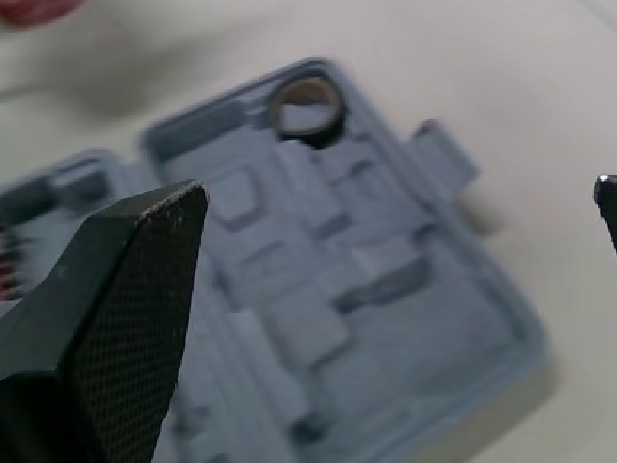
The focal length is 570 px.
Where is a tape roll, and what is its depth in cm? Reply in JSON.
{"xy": [306, 105], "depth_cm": 32.1}
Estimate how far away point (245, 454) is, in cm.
21.3
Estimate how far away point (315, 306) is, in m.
0.256
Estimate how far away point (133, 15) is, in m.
0.378
